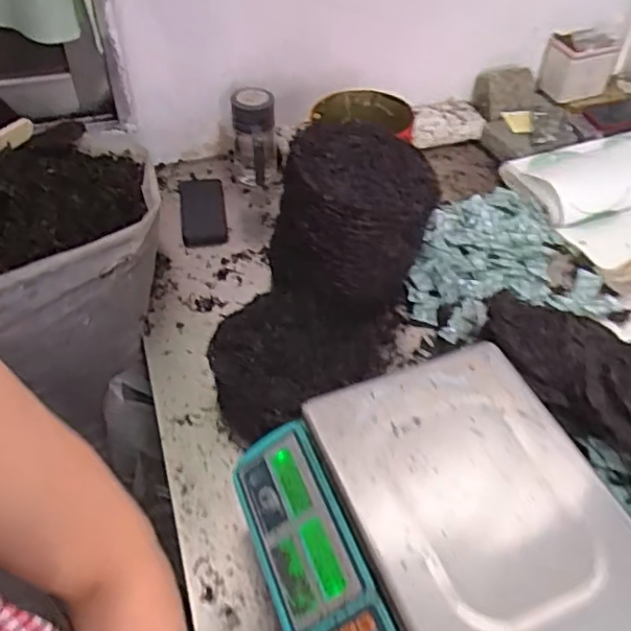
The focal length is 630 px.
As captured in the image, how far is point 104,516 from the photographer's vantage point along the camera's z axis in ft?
1.22

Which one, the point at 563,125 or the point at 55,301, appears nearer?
the point at 55,301

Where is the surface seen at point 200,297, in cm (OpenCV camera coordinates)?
(-17.4, -2.8, 95.4)

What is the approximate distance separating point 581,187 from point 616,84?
379 mm

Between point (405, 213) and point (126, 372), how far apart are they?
0.44 meters

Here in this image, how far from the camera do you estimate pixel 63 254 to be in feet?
2.67

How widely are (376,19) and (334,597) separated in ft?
3.46

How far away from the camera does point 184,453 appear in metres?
0.78

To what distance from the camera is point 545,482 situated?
0.59 m

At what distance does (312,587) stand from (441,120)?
36.27 inches

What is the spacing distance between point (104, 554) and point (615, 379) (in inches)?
23.05

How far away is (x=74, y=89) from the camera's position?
43.28 inches

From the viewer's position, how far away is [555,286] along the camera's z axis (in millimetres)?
977

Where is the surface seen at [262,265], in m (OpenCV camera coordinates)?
(-0.083, -0.078, 1.002)

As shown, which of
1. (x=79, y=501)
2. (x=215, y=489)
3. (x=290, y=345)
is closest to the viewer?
(x=79, y=501)

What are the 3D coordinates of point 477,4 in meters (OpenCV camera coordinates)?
(0.288, -0.551, 1.123)

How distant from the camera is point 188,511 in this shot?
2.400 ft

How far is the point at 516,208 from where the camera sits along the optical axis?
40.87 inches

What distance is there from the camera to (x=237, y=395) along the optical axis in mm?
768

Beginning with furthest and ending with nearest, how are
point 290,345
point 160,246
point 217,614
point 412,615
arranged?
1. point 160,246
2. point 290,345
3. point 217,614
4. point 412,615

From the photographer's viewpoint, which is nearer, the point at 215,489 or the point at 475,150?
the point at 215,489

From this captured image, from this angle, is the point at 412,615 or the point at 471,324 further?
the point at 471,324

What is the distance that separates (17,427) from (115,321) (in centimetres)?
57.7
